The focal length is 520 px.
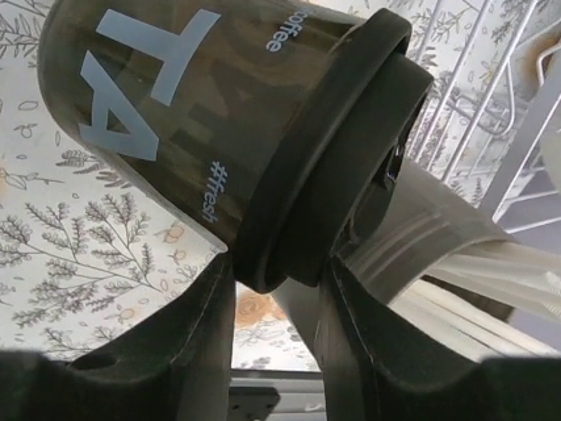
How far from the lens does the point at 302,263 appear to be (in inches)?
4.91

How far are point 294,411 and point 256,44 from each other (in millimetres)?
482

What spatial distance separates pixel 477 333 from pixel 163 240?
19.0 cm

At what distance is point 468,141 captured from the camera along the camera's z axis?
414mm

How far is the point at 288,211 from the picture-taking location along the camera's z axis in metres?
0.115

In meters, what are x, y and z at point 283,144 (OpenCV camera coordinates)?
(0.001, -0.014, 0.111)

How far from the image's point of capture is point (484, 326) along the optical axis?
252 mm

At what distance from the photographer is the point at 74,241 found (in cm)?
29.6

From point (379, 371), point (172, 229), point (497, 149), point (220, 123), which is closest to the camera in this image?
point (379, 371)

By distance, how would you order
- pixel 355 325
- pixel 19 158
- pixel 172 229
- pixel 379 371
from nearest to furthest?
pixel 379 371 < pixel 355 325 < pixel 19 158 < pixel 172 229

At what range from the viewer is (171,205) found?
0.148m

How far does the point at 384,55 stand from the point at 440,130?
0.980 ft

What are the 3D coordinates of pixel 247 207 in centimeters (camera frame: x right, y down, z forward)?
(-0.7, -0.1, 11.7)

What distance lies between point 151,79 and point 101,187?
0.169 metres

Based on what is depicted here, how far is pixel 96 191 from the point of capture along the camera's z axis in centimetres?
28.5

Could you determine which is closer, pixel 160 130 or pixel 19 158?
pixel 160 130

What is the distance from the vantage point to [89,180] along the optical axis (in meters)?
0.279

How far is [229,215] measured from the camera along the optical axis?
0.128 m

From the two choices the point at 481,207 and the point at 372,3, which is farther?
the point at 372,3

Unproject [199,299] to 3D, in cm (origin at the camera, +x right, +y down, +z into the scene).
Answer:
(-1.7, 1.8, 10.5)

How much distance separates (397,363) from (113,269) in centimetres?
27.6

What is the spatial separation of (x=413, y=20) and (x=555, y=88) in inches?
4.80

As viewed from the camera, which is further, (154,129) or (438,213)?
(438,213)
